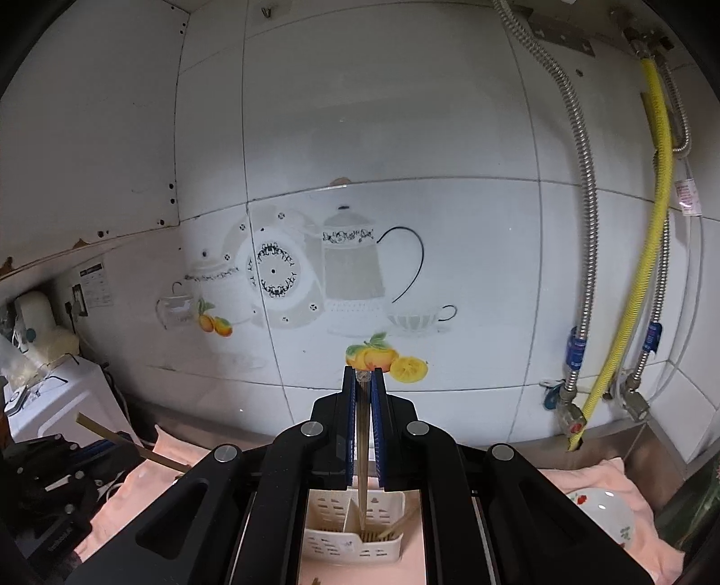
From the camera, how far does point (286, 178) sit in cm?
27.8

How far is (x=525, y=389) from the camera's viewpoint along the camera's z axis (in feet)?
1.01

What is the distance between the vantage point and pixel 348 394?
10.0 centimetres

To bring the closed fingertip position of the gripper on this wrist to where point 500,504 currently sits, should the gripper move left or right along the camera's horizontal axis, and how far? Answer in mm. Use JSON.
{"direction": "right", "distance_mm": 35}

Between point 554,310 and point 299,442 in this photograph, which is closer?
point 299,442

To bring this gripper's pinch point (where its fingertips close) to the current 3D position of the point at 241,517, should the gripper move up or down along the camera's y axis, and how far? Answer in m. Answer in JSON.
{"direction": "down", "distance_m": 0.023}

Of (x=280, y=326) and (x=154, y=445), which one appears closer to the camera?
(x=280, y=326)

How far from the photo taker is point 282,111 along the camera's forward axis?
0.824ft

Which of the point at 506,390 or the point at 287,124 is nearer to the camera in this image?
the point at 287,124

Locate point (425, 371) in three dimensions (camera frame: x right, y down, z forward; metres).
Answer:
(0.082, 0.079, 0.325)

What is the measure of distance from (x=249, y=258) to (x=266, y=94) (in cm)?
20.9

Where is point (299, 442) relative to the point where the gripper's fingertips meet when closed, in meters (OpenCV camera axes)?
(-0.019, 0.004, -0.055)

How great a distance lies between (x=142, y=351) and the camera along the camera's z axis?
1.422 ft

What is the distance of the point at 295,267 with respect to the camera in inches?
12.28

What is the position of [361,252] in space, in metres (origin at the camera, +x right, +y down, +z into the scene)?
(0.002, -0.057, 0.292)

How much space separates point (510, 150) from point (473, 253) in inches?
4.82

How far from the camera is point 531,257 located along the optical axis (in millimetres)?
256

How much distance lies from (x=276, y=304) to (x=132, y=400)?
545 millimetres

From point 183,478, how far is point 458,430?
37.4 cm

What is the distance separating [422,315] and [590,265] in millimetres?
198

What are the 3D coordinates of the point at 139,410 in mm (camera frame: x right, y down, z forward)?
(-538, 255, 485)

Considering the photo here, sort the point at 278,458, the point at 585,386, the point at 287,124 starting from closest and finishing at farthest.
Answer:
the point at 278,458 < the point at 287,124 < the point at 585,386

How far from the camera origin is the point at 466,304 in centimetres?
28.9

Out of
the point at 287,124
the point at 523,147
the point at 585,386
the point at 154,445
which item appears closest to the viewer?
the point at 523,147

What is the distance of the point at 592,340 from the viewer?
26.3cm

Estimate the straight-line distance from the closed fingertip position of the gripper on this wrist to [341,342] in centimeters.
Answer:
20.5

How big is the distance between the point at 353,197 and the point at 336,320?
14.0 centimetres
